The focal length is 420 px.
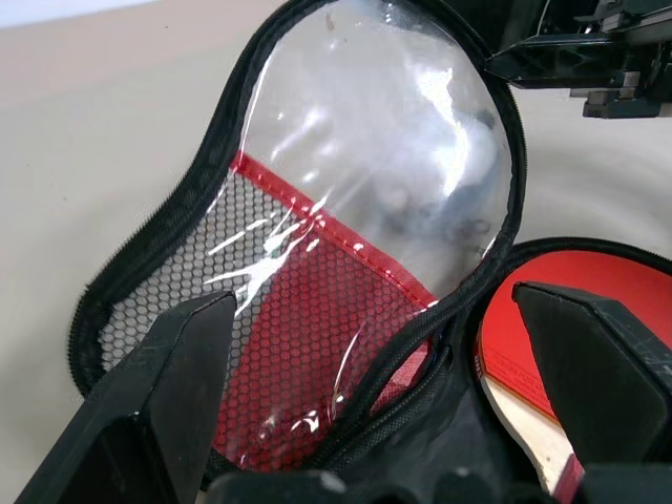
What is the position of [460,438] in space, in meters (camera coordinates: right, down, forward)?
(0.046, 0.068, 0.152)

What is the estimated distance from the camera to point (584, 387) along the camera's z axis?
0.251 feet

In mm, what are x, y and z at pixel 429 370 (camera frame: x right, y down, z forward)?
(38, 46, 166)

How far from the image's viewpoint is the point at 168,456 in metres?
0.06

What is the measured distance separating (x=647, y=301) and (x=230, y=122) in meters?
0.22

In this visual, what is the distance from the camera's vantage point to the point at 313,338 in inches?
6.57

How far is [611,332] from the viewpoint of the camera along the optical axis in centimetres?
7.0

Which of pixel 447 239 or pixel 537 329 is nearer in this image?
pixel 537 329

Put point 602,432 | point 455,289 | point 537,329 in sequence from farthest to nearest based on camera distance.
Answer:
point 455,289
point 537,329
point 602,432

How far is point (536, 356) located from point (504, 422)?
7.5 cm

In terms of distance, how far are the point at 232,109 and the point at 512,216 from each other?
15.1 cm

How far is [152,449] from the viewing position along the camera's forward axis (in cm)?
6.1

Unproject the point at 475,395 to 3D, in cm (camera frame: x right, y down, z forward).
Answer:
(5.6, 5.7, 16.7)

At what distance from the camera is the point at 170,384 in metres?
0.07

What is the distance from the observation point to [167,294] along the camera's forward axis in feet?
0.54

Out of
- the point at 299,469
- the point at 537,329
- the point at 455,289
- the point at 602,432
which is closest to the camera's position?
the point at 602,432

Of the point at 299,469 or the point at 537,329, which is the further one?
the point at 299,469

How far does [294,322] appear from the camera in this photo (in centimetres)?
17.0

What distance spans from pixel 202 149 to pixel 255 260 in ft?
0.18

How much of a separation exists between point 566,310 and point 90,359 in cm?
15.1

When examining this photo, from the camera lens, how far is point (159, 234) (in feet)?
0.55

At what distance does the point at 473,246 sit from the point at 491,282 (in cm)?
2.9

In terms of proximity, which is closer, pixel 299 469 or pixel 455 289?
pixel 299 469
